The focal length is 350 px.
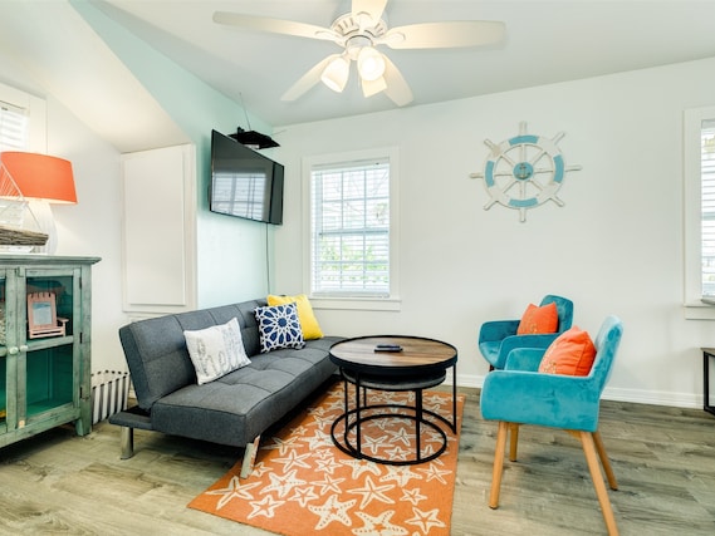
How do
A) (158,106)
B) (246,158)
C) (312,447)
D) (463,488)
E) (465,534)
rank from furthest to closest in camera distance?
(246,158) > (158,106) > (312,447) > (463,488) > (465,534)

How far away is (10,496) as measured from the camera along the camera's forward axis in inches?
65.3

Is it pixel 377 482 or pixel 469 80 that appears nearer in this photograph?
pixel 377 482

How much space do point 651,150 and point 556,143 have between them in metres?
0.68

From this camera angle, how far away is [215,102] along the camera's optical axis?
121 inches

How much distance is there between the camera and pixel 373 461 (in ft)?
6.43

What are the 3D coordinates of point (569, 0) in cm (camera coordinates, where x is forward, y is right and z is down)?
(207, 124, -157)

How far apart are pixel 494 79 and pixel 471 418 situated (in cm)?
271

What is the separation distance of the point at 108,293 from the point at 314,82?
235 centimetres

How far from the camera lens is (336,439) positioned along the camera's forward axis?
2.19 metres

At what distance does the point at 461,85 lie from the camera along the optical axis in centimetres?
304

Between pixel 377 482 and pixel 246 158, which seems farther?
pixel 246 158

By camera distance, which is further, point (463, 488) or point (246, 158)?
point (246, 158)

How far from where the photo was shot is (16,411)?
191 cm

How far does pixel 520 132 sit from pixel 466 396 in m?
2.34

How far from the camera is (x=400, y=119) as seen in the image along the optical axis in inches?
135

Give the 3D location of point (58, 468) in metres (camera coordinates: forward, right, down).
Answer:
(1.89, -1.63, 1.10)

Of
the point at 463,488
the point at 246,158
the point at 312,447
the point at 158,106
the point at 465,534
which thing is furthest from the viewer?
the point at 246,158

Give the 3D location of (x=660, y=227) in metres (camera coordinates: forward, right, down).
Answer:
(2.81, 2.39, -0.32)

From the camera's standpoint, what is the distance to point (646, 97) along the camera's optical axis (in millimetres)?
2827

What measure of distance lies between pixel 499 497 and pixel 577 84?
125 inches

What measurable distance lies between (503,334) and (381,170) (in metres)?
1.92

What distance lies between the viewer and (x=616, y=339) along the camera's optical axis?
58.8 inches
